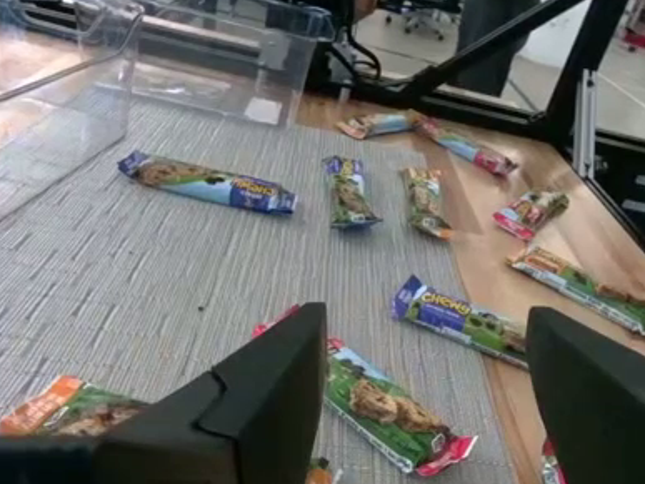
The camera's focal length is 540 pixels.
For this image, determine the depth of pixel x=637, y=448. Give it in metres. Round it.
approximately 0.07m
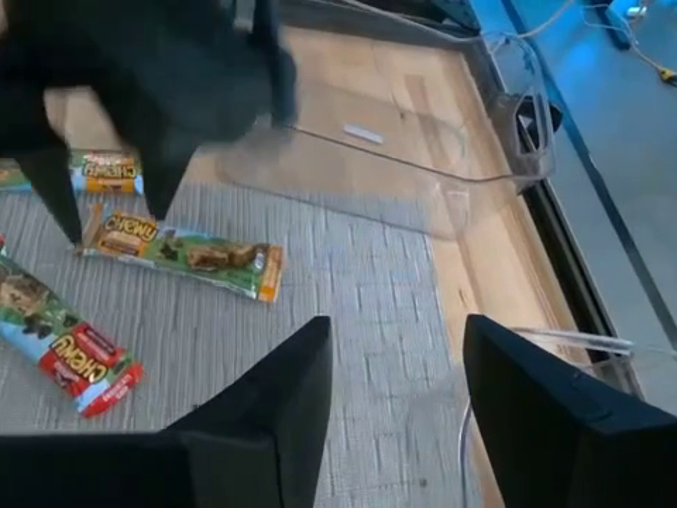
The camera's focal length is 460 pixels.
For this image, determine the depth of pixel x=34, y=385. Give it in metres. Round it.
approximately 0.27m
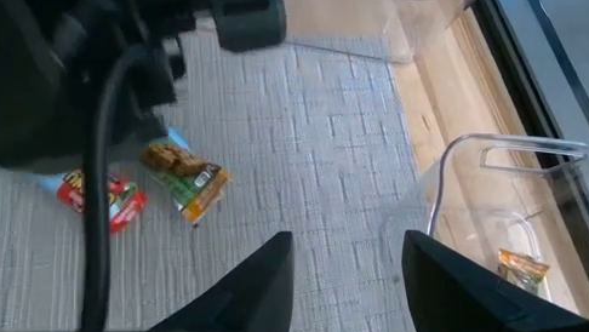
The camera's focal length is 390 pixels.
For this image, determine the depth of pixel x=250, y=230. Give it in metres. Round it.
approximately 0.29m
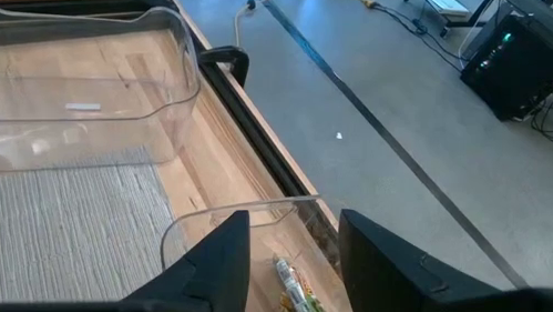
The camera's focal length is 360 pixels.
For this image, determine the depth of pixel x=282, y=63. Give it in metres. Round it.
approximately 2.11m
